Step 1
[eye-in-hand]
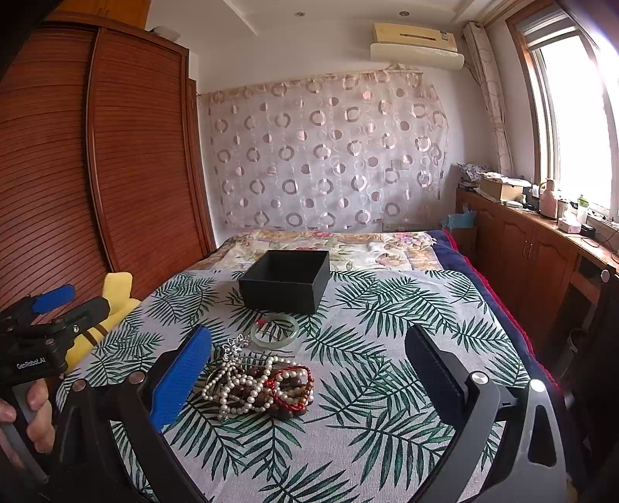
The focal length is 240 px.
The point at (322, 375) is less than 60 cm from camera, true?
Yes

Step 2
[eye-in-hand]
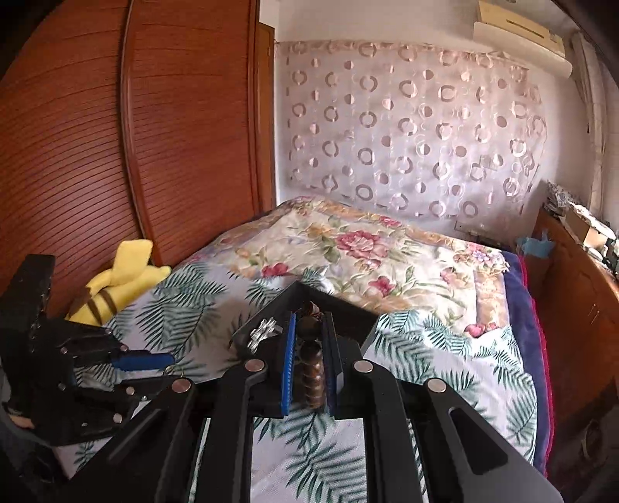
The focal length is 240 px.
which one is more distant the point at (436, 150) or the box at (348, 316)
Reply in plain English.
Comparing how far the point at (436, 150) and the box at (348, 316) are from the camera, the farther is the point at (436, 150).

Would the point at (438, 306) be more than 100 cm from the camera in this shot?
No

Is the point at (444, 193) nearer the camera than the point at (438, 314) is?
No

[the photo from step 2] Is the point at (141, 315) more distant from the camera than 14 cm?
Yes

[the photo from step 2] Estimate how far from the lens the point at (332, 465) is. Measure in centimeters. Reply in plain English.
The camera's distance to the point at (332, 465) comes out to 17.1 cm.

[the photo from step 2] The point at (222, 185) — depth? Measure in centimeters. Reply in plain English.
From the lens, the point at (222, 185) is about 109.7 cm away.

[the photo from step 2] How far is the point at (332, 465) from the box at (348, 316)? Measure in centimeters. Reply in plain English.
The point at (332, 465) and the box at (348, 316) sit about 18.3 cm from each other.

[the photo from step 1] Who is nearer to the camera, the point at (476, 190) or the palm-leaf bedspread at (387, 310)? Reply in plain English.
Of the point at (476, 190) and the palm-leaf bedspread at (387, 310), nearest the camera position is the palm-leaf bedspread at (387, 310).

